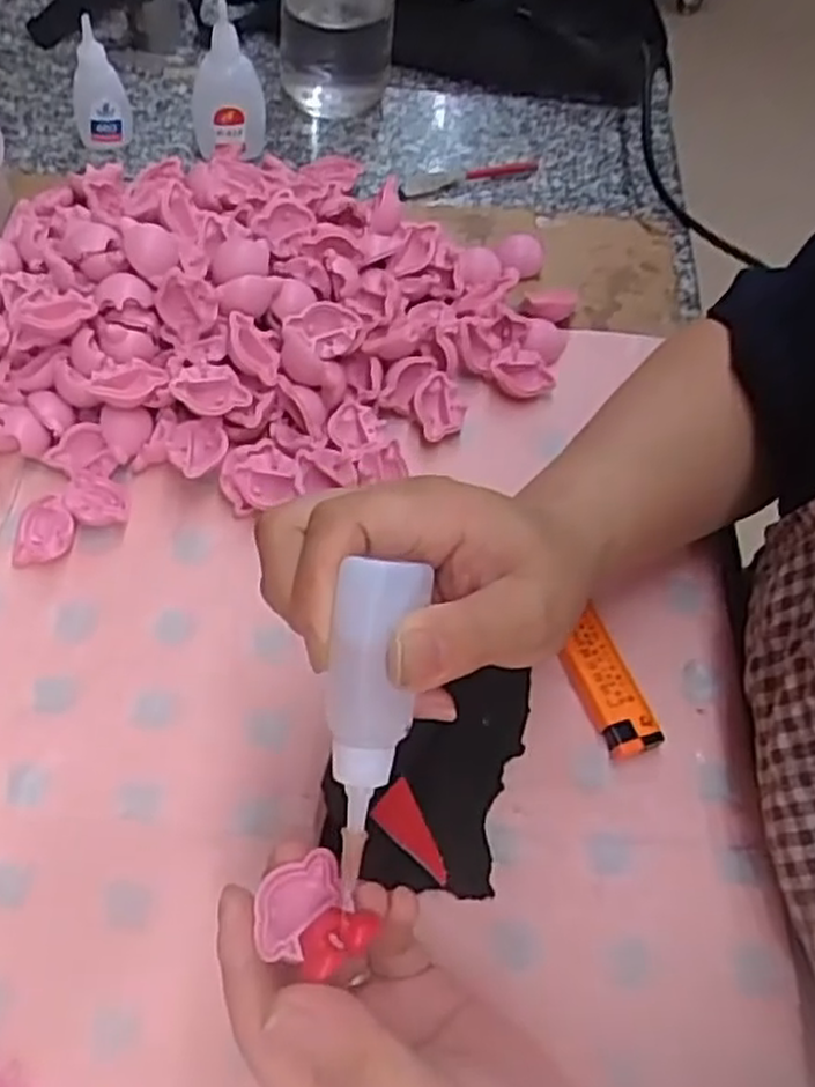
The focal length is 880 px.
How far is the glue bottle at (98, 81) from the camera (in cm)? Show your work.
Endpoints: (82, 14), (112, 149)
True size ~ 8.6 cm
Size in the image = sqrt((112 - 82)**2 + (149 - 14)**2) = 138 px
Distance = focal length * true size / size in the image = 880 * 8.6 / 138 = 54.8 cm
